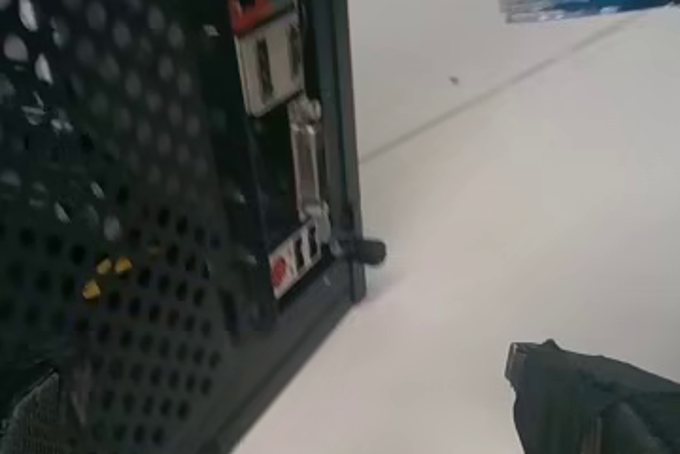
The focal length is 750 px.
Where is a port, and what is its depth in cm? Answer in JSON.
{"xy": [271, 72], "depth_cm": 19.8}
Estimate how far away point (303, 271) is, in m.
0.24
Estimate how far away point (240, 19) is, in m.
0.18
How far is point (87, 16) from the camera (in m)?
0.14
